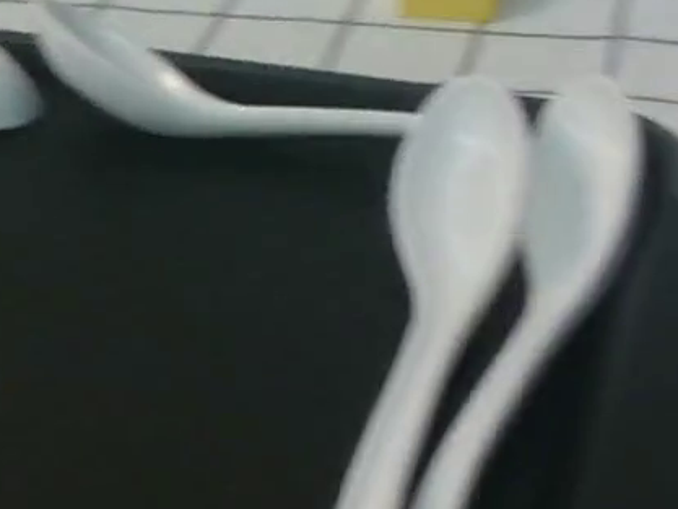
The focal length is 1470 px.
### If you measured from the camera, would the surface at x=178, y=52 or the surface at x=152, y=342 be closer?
the surface at x=152, y=342

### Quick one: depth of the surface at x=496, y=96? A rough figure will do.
about 17 inches

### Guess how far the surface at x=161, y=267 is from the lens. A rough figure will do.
about 17 inches

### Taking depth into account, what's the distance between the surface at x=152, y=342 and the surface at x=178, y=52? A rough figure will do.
about 6 inches

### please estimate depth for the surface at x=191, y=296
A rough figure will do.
about 16 inches

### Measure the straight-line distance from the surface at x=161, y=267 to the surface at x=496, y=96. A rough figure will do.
about 4 inches

